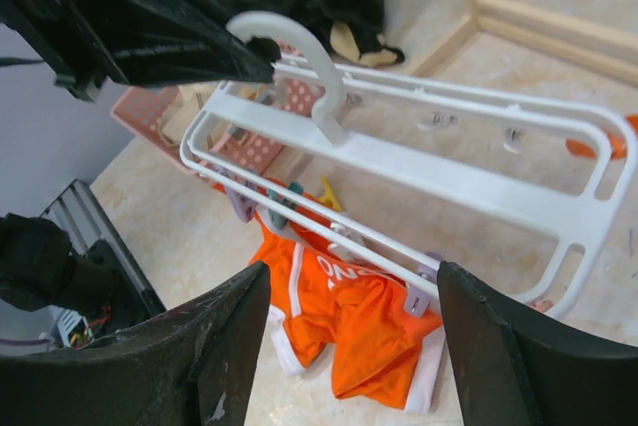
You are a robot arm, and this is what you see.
Question: To reach the underwear at (337, 299) in this image, which way should the orange clothespin at (621, 153) go vertically?
Answer: Down.

Question: The underwear at (337, 299) stays put; to reach it, must the orange clothespin at (621, 153) move farther from the camera or closer to it?
Answer: Farther.

Question: To get to the underwear at (337, 299) in this view, which way must the orange clothespin at (621, 153) slide, left or right?
Answer: Left.

